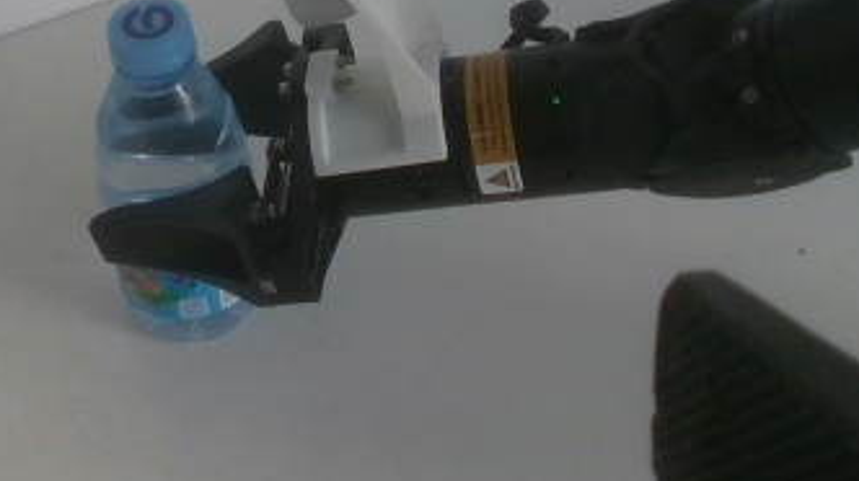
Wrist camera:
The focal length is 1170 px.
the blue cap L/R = left
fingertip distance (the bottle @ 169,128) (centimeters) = 32
